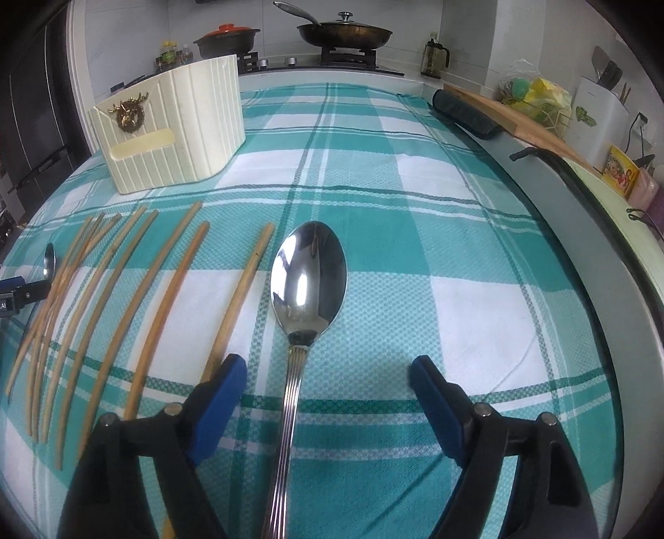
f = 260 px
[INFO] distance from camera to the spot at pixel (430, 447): 0.092 metres
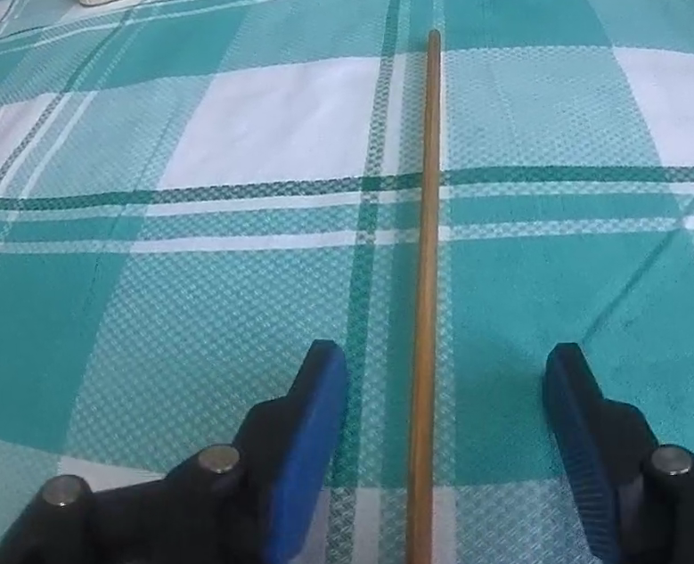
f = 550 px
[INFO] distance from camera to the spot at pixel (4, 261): 0.178 metres
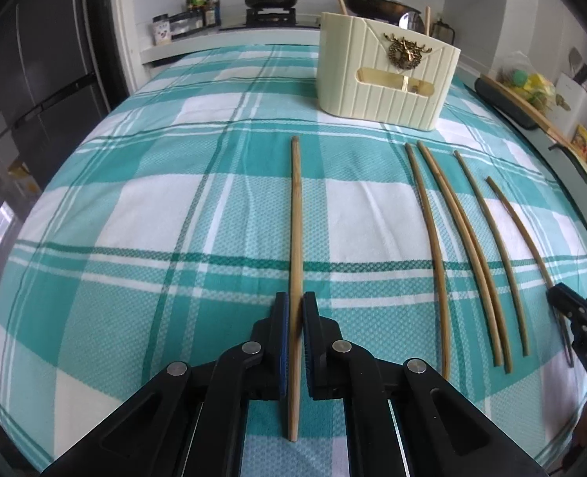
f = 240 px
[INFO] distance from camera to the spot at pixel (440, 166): 0.207 metres
